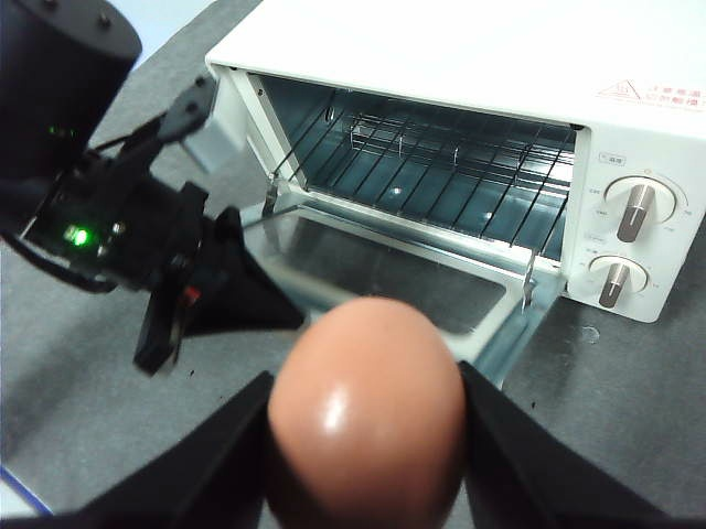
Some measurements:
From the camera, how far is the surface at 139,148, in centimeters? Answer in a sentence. In camera coordinates, the surface at 139,148 has a depth of 24.5 centimetres.
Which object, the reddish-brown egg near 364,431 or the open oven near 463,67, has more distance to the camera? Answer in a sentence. As for the reddish-brown egg near 364,431 and the open oven near 463,67, the farther away is the open oven.
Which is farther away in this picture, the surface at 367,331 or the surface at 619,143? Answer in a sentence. Out of the surface at 367,331 and the surface at 619,143, the one further from the camera is the surface at 619,143.
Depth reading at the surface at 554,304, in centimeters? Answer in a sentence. The camera's distance to the surface at 554,304 comes out to 42.2 centimetres.
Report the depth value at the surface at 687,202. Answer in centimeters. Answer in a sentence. The surface at 687,202 sits 26.7 centimetres from the camera.
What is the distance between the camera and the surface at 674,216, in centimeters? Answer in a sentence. Along the camera's viewing axis, the surface at 674,216 is 28.0 centimetres out.
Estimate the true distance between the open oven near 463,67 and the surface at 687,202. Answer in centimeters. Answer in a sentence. Taking depth into account, the open oven near 463,67 and the surface at 687,202 are 14.8 centimetres apart.
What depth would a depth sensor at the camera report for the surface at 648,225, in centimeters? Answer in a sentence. The surface at 648,225 appears at a camera distance of 29.3 centimetres.
